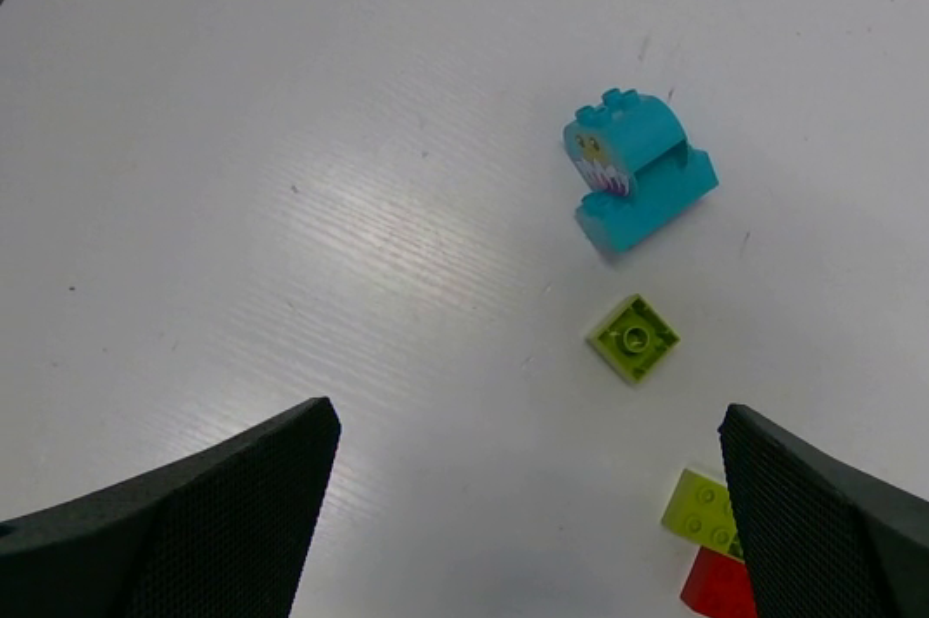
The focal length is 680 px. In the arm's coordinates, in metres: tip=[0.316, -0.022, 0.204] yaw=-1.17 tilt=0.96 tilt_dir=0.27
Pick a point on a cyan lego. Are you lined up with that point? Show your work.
Cyan lego: pixel (627, 144)
Where the gripper would land, going straight down: (474, 392)
Offset right in the image: about 0.061 m
Offset up in the image: about 0.110 m
Image right, in the arm's axes = (cos(yaw), sin(yaw)) = (cos(-1.17), sin(-1.17)) = (0.390, -0.921)
Image up, in the arm's axes = (-sin(yaw), cos(yaw)) = (0.921, 0.390)
Move = offset right * image right + offset up * image up = 0.061 * (0.390, -0.921) + 0.110 * (0.921, 0.390) = (0.125, -0.013) m
New position = tip + move = (0.316, -0.022) + (0.125, -0.013) = (0.441, -0.035) m
Distance to move = sqrt(0.125^2 + (-0.013)^2) = 0.126 m
Lined up (within 0.02 m)? 0.126 >= 0.02, so no
